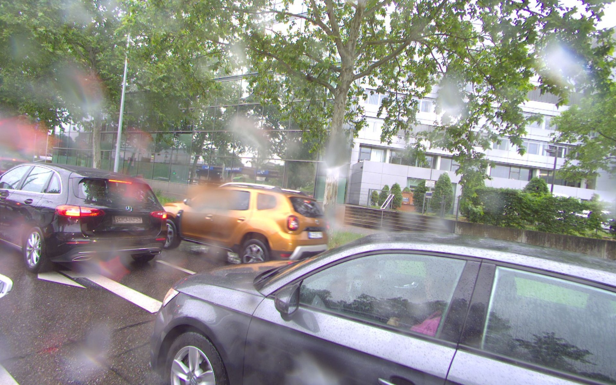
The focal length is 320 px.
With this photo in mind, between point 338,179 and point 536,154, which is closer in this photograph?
point 338,179

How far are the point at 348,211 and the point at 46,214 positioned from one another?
1729cm

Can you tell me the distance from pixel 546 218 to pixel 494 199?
2.20 metres

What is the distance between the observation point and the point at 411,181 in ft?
127

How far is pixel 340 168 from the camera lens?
991 centimetres

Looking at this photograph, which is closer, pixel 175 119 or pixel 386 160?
pixel 175 119

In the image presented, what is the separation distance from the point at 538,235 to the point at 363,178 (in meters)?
23.9

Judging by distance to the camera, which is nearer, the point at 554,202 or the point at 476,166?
the point at 476,166

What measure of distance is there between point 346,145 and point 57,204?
1072 centimetres

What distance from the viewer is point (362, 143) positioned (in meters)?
43.5

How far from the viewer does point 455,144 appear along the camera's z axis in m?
8.89

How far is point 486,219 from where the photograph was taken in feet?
51.5

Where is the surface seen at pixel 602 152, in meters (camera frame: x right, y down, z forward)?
(24.88, -3.95, 26.91)

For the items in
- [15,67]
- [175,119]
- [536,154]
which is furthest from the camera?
[536,154]

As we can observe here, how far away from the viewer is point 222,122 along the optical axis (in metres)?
39.5

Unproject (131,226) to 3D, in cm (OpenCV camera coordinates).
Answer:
(-277, 38, 493)

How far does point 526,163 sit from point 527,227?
37.3 m

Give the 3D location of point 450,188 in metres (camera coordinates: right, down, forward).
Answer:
(8.84, -0.79, 19.88)

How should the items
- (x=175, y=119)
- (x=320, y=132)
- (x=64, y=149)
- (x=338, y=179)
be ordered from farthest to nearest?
(x=64, y=149) > (x=175, y=119) > (x=320, y=132) > (x=338, y=179)

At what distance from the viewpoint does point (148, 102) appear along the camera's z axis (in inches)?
674

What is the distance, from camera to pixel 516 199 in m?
15.1

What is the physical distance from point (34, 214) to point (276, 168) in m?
18.3

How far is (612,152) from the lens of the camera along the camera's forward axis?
889 inches
